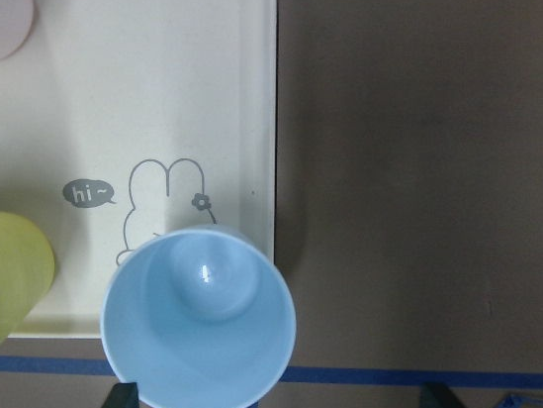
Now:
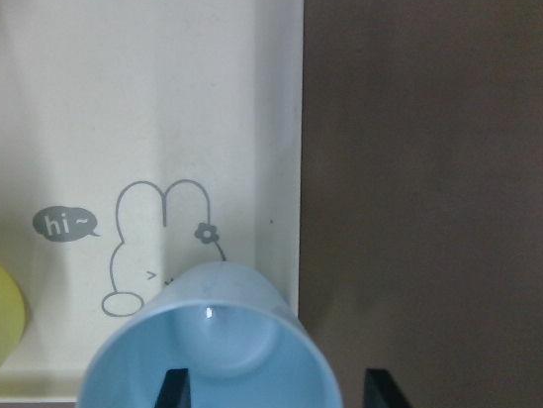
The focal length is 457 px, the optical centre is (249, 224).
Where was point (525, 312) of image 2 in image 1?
[462, 270]
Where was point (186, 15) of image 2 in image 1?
[186, 29]
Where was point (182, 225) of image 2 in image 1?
[181, 195]
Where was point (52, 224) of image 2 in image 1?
[78, 193]
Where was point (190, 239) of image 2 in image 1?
[188, 206]
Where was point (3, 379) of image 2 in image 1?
[34, 320]
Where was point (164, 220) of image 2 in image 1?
[167, 191]
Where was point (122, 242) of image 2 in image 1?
[133, 208]
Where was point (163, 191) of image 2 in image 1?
[167, 167]
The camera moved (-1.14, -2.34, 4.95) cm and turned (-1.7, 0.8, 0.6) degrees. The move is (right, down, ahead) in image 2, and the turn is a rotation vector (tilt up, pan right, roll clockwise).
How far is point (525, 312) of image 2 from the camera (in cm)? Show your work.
Same point in image 1: (462, 270)
Lens distortion: small
Without the rotation = (462, 270) rotated by (1.7, -0.8, -0.6) degrees = (454, 254)
Disparity in x = 454 − 525 = -71 px
Pixels from centre = 454 − 249 = 205 px
Depth = (focal length × move right − pixels from centre × move ahead) ÷ disparity = (457 × (-1.14) − 205 × 4.95) ÷ (-71) = (-520.98 − 1014.75) ÷ (-71) = -1535.73 ÷ (-71) = 21.6 cm
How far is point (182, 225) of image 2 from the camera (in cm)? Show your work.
Same point in image 1: (181, 195)
Lens distortion: small
Without the rotation = (181, 195) rotated by (1.7, -0.8, -0.6) degrees = (174, 182)
Disparity in y = 182 − 225 = -43 px
Pixels from centre = 182 − 224 = -42 px
Depth = (focal length × move down − pixels from centre × move ahead) ÷ disparity = (457 × (-2.34) − (-42) × 4.95) ÷ (-43) = (-1069.38 − (-207.9)) ÷ (-43) = -861.48 ÷ (-43) = 20.0 cm
